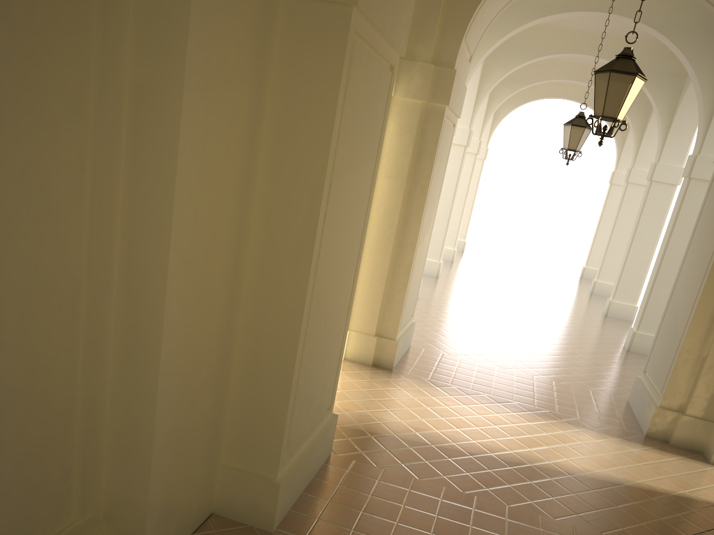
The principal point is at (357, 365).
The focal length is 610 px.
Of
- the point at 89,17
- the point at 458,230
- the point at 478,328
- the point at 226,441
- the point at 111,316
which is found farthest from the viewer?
the point at 458,230

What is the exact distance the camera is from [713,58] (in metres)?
11.2

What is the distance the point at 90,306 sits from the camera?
3.13 meters

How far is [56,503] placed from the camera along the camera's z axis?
10.9 feet

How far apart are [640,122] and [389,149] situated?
45.9 feet

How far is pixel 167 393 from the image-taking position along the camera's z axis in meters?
3.52

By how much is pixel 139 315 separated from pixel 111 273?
0.26 m

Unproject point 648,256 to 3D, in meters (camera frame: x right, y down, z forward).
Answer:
(7.55, -2.82, 15.80)

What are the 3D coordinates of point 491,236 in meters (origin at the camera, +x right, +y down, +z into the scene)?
(7.56, -7.19, 34.19)

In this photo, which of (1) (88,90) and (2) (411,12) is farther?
(2) (411,12)

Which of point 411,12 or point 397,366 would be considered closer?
point 411,12

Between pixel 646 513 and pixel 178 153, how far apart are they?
5.44 meters

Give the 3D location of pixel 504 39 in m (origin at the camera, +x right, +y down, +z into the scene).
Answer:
(2.94, -6.49, 12.16)

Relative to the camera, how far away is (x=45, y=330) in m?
2.91

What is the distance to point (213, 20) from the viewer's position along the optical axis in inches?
118

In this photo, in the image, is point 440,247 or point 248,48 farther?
point 440,247

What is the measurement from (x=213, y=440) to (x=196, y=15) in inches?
105

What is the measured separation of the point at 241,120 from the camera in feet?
11.6

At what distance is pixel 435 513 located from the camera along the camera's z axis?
530cm

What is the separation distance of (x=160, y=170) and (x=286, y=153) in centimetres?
105

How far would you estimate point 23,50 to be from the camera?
7.84ft

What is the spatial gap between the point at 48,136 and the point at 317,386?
2.83 m

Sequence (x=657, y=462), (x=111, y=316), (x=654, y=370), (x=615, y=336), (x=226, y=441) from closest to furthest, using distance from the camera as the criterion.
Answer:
(x=111, y=316)
(x=226, y=441)
(x=657, y=462)
(x=654, y=370)
(x=615, y=336)
